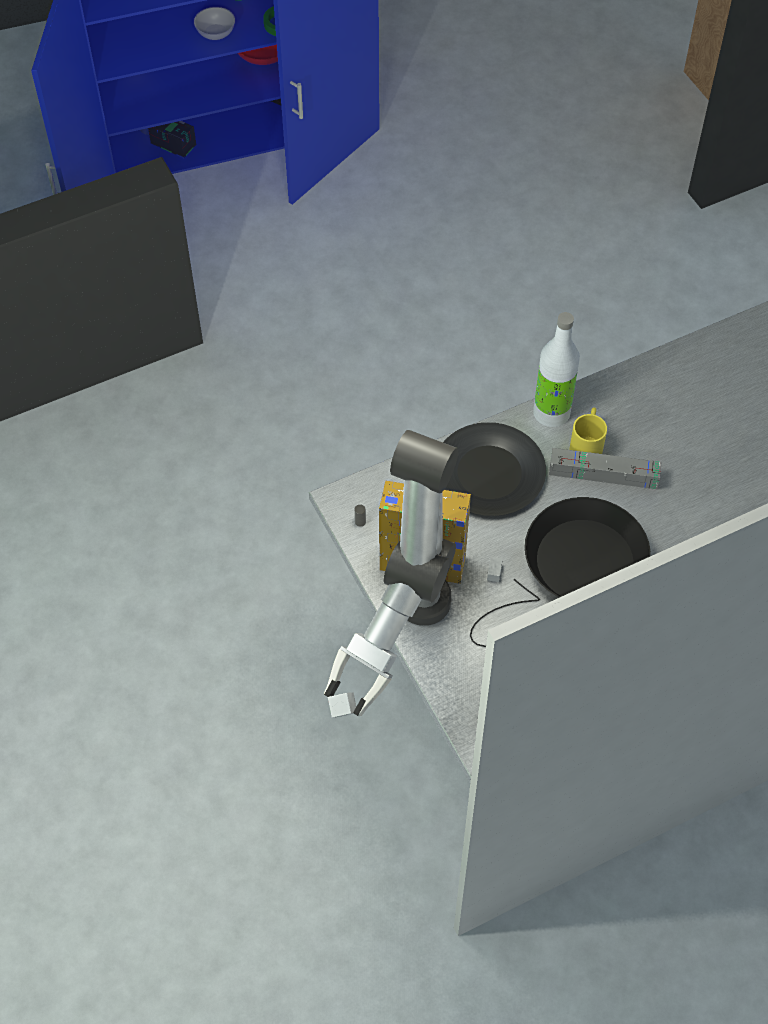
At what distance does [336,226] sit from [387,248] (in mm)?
170

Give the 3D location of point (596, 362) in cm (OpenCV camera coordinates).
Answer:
(58.1, -40.9, 431.5)

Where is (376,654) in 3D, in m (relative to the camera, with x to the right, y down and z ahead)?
(-0.012, 0.237, 2.629)

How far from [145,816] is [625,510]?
1358 millimetres

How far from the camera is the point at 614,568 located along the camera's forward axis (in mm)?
3030

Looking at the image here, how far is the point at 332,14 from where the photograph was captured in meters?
4.229

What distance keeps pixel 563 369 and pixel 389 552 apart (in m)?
0.494

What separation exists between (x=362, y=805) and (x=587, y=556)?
944 mm

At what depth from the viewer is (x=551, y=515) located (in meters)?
3.065

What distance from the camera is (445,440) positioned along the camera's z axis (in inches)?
124.92

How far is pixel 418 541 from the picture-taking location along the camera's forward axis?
8.468ft

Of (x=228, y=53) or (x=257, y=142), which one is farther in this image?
(x=257, y=142)

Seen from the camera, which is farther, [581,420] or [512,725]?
[581,420]

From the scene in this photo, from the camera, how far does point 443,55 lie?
16.274 ft

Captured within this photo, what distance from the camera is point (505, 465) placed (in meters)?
3.157

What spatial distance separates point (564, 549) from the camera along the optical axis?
3.053 m

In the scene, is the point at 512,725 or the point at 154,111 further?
the point at 154,111
